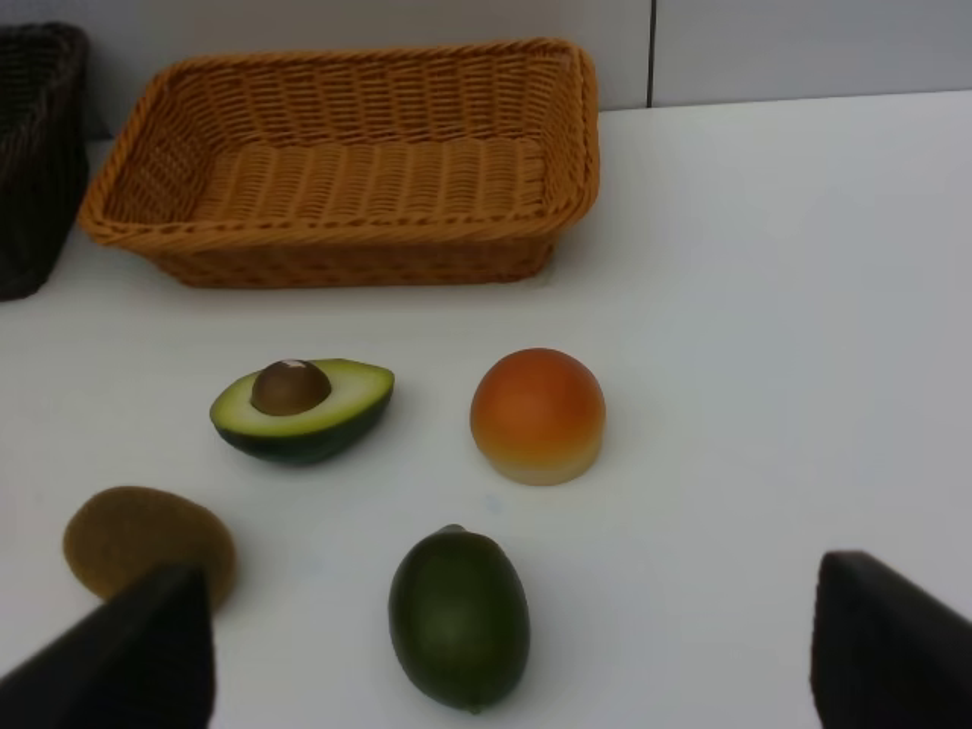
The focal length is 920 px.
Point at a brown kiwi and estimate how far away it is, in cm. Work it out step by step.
Position in the image: (129, 530)
Edge pixels: (65, 537), (234, 554)
Size in the image = √((234 - 65)² + (554 - 537)²) = 170 px
Actual size ≈ 7.2 cm
Depth = focal length × actual size / size in the image = 920 × 7.2 / 170 = 39.0 cm
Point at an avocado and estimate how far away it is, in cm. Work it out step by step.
Position in the image: (457, 600)
Edge pixels: (420, 543), (499, 699)
Size in the image = √((499 - 420)² + (699 - 543)²) = 175 px
Actual size ≈ 6.8 cm
Depth = focal length × actual size / size in the image = 920 × 6.8 / 175 = 35.7 cm
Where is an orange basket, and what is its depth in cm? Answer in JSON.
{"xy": [410, 166], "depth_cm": 65.7}
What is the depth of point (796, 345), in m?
0.51
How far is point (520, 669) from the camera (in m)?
0.36
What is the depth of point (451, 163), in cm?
65.6
